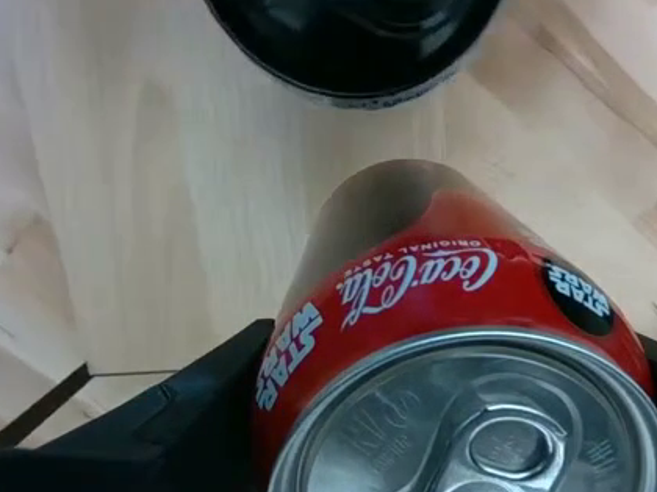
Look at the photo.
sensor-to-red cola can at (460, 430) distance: 0.068 metres.
